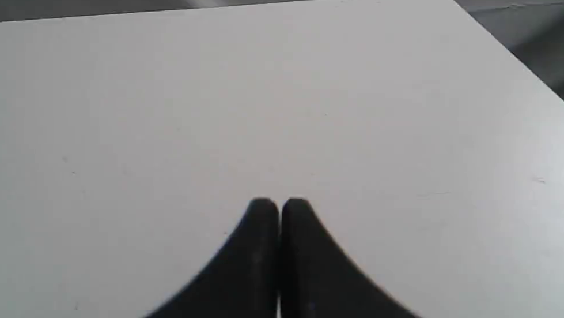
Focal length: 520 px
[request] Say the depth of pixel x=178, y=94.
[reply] 504 millimeters
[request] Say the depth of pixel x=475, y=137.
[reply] 441 millimeters
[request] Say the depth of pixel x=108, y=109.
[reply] 486 millimeters
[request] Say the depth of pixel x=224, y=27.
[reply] 621 millimeters
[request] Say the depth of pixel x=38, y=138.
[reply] 453 millimeters
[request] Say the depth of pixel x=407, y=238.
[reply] 357 millimeters
